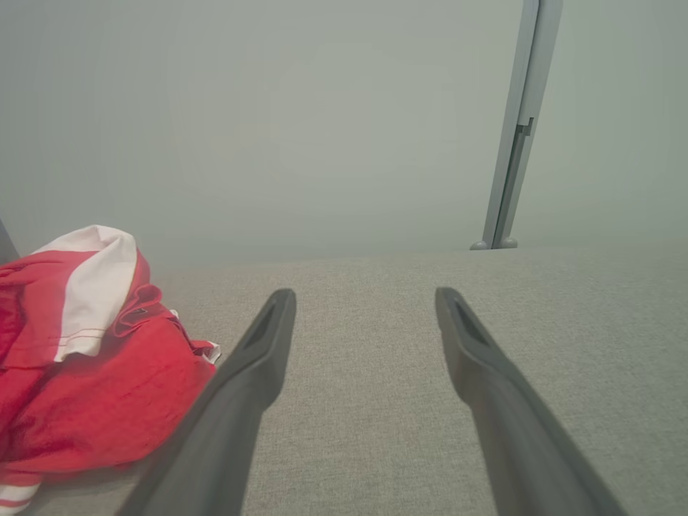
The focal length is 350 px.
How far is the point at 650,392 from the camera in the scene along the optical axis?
0.24m

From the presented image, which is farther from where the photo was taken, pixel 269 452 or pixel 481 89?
pixel 481 89

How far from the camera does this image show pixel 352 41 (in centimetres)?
58.4

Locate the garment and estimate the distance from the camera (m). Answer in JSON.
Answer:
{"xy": [48, 373], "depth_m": 0.228}

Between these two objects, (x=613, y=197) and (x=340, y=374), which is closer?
(x=340, y=374)

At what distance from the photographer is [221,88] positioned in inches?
23.73

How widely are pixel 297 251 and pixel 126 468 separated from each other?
0.55 meters

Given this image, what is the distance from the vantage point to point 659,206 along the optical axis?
75.8 centimetres

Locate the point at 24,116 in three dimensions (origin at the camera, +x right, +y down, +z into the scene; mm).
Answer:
(-521, -231, 598)

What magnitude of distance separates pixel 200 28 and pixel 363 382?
58.4cm

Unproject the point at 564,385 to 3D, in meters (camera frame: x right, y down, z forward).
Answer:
(0.171, 0.099, 0.254)

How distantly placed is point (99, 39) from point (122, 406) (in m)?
0.59

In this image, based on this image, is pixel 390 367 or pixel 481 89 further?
pixel 481 89

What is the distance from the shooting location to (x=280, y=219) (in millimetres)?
720

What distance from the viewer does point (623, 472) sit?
0.20m

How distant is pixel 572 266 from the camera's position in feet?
1.38

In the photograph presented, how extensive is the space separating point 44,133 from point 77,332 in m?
0.58

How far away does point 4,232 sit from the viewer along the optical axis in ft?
2.26
